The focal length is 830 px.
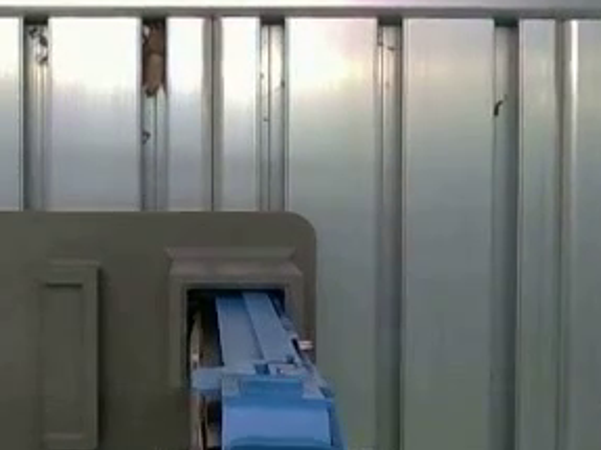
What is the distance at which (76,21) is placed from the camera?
27.0 centimetres

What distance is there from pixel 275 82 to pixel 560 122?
99 mm

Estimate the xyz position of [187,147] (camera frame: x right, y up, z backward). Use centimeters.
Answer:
(-3.8, 2.6, -27.9)

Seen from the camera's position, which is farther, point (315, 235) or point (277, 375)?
point (315, 235)

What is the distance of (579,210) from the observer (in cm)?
29.7

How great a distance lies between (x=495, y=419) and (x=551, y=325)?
0.038m

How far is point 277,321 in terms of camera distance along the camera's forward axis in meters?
0.203

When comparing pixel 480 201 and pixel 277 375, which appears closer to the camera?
pixel 277 375

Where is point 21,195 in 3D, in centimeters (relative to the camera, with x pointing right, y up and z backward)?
(-9.4, 1.0, -27.1)

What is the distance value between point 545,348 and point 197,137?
0.461 ft

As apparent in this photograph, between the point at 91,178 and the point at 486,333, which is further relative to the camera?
the point at 486,333

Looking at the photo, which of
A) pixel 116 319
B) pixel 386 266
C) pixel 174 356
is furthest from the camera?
pixel 386 266

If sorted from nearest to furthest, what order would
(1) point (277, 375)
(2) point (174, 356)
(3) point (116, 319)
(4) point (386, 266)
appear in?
(1) point (277, 375) → (2) point (174, 356) → (3) point (116, 319) → (4) point (386, 266)

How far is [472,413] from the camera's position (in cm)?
29.8

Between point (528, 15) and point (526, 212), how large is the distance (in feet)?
0.221

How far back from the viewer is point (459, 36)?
0.942 ft

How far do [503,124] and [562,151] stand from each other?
0.073ft

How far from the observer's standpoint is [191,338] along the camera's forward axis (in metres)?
0.231

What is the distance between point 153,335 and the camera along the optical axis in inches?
10.76

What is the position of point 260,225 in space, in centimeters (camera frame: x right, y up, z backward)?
(-1.4, 0.0, -27.6)

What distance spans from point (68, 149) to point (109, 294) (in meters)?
0.051

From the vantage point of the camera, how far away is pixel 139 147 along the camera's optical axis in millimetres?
276

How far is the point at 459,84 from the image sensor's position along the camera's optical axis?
0.288 metres
